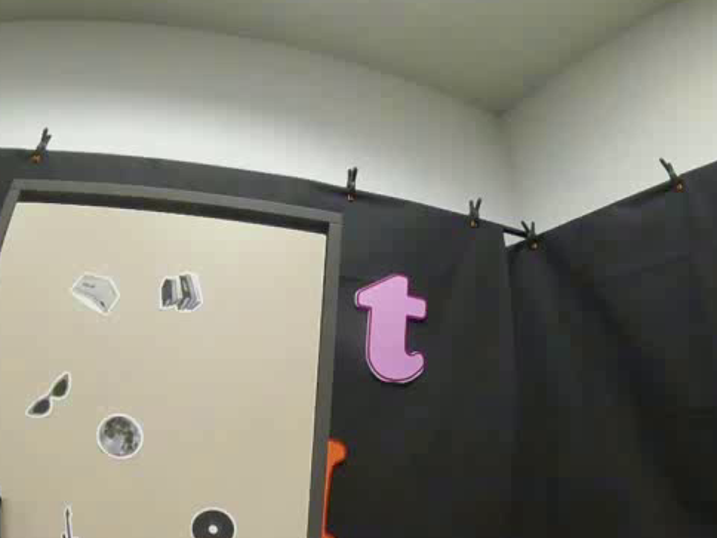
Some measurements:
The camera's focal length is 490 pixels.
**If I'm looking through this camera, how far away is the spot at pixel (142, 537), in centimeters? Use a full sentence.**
In this image, the depth of the spot at pixel (142, 537) is roughly 34.8 cm.

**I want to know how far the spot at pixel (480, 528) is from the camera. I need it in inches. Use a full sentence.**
The spot at pixel (480, 528) lies at roughly 37.1 in from the camera.

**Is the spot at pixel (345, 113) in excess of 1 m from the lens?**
Yes

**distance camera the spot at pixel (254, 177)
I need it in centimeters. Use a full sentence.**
Relative to the camera, the spot at pixel (254, 177) sits at a depth of 115.0 cm.

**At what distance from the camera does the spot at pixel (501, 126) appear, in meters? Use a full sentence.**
From the viewpoint of this photo, the spot at pixel (501, 126) is 1.999 m away.

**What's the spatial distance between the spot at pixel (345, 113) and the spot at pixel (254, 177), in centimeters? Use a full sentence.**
The distance from the spot at pixel (345, 113) to the spot at pixel (254, 177) is 59.5 cm.

